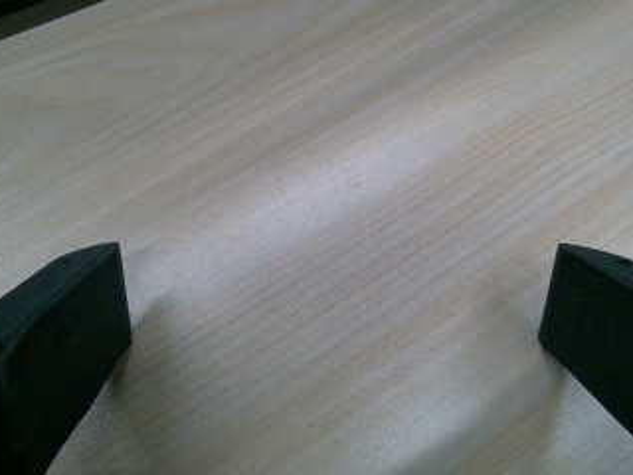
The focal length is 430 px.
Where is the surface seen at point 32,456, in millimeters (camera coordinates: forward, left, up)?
(66, 45, -35)

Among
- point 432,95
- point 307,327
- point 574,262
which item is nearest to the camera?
point 574,262

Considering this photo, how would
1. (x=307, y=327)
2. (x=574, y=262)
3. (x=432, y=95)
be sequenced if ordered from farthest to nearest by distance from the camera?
(x=432, y=95), (x=307, y=327), (x=574, y=262)

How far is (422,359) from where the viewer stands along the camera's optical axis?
136 millimetres

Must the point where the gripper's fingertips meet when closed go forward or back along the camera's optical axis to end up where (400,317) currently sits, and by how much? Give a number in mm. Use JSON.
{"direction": "forward", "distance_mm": 29}

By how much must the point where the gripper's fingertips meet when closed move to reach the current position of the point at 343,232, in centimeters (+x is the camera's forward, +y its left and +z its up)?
(4.4, -0.6, 0.9)

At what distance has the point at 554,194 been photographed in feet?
0.561

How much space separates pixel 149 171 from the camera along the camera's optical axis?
0.545 ft

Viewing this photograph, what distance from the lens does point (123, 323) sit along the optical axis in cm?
10.0

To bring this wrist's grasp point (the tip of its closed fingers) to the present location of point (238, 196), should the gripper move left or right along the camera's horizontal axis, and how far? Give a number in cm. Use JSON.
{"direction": "left", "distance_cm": 3.4}

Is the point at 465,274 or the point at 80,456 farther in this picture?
the point at 465,274

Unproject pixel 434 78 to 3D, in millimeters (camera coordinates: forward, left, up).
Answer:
(199, -54, 73)

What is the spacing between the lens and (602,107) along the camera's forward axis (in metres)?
0.197

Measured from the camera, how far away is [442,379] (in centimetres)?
13.4

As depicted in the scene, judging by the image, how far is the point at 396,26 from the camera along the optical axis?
0.210 metres

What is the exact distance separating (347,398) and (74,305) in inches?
3.30

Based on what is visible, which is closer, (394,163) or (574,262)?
(574,262)

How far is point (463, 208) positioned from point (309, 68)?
93 mm

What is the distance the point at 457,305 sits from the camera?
0.477 feet

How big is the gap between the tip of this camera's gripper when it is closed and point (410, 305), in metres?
0.044

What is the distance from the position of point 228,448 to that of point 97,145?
127mm

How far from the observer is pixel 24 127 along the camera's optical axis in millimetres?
171

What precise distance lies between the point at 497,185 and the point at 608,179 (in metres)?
0.045

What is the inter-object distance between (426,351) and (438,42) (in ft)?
0.495

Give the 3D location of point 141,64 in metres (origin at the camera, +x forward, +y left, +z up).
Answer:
(0.192, 0.080, 0.079)

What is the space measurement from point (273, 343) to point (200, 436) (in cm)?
3.4

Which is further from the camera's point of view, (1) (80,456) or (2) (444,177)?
(2) (444,177)
